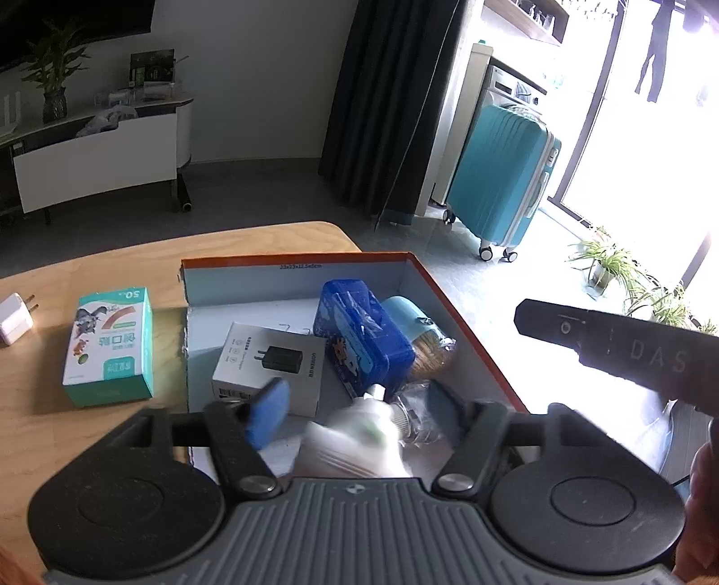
Range to the spot at pixel (405, 92)? Tell me briefly. -> The camera is 994 mm from the spot at pixel (405, 92).
Depth of the spot at pixel (480, 78) from the viewer? Tell me briefly. -> Depth: 1196 mm.
What depth does the camera see the spot at pixel (618, 293) at? Tell me briefly. -> Roughly 1475 mm from the viewpoint.
Find the depth of the spot at pixel (454, 101). Tell me briefly. -> The camera is 1094 mm from the spot at pixel (454, 101).
How far is the spot at pixel (264, 164) from where the picture was taken? Tell me briefly. -> Its depth is about 1468 mm.
Compute the depth difference, the spot at pixel (530, 191) minus the spot at pixel (386, 320). Tell me briefly. -> The spot at pixel (530, 191) sits 881 mm further back.
How far do you reckon the spot at pixel (480, 78) is from the spot at pixel (264, 164)? Tell me briefly. -> Estimated: 1103 mm.
